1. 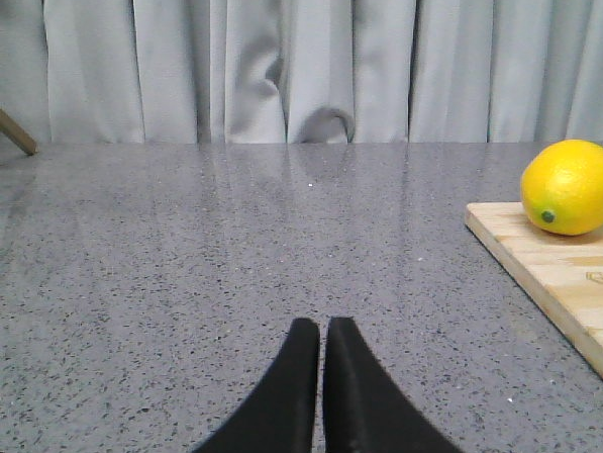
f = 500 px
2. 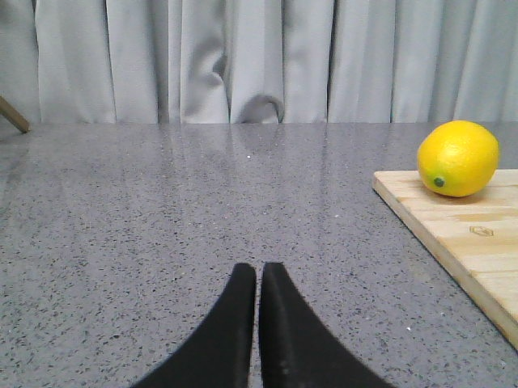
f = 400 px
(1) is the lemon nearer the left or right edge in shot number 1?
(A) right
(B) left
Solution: (A) right
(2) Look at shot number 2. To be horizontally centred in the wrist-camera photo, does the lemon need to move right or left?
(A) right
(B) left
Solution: (B) left
